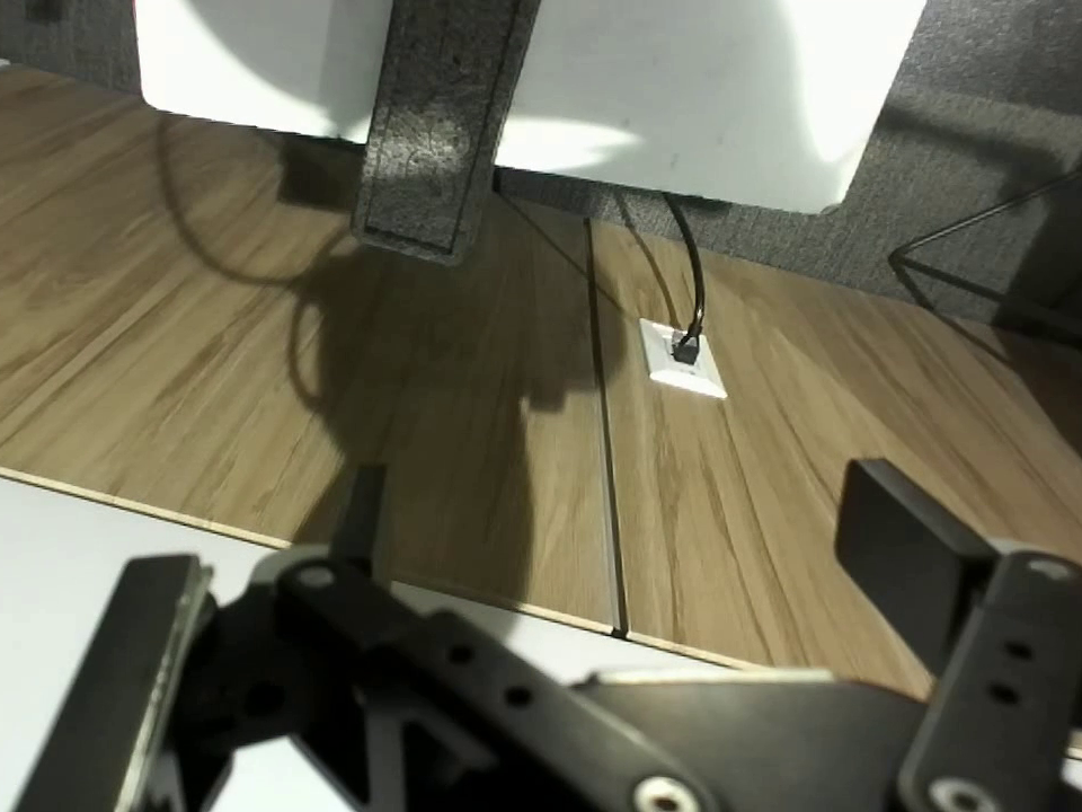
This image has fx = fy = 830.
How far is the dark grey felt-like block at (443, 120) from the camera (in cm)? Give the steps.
Actual size ≈ 4.8 cm
Edges: (376, 105), (501, 134)
Size in the image = √((501 - 376)² + (134 - 105)²) = 128 px
Depth = focal length × actual size / size in the image = 830 × 4.8 / 128 = 31.1 cm
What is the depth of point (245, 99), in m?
0.348
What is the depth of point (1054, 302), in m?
1.278
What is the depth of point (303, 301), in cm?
79.3
